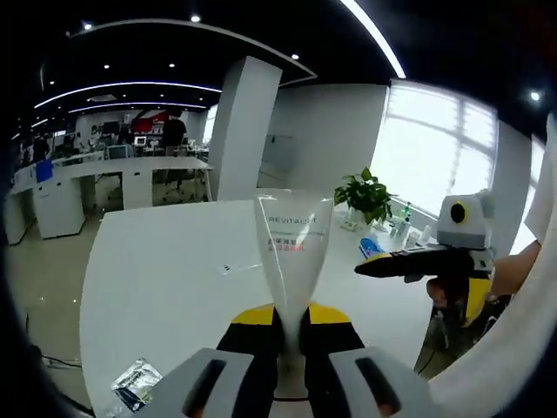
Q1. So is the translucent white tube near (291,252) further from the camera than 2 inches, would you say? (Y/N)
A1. Y

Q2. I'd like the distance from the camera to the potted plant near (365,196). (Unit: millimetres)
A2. 967

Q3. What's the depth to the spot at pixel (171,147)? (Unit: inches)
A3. 98.0

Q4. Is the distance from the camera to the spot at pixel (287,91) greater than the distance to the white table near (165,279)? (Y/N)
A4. Y

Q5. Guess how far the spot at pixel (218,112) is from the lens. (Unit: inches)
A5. 96.8

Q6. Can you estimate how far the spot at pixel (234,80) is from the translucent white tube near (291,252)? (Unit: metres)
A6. 2.982

